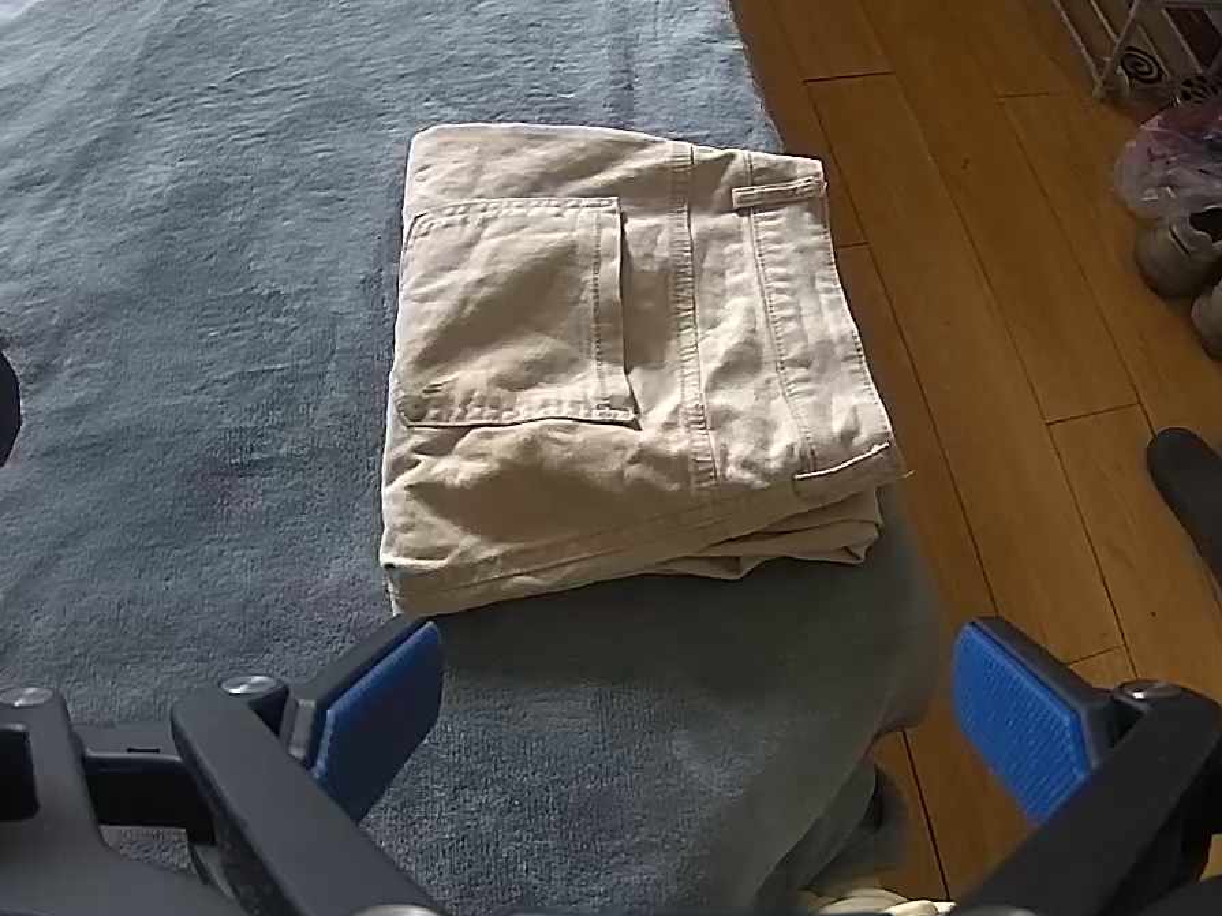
The physical width of the beige trousers comes out to 210 millimeters.
The estimated depth of the beige trousers from the camera is 453 millimeters.
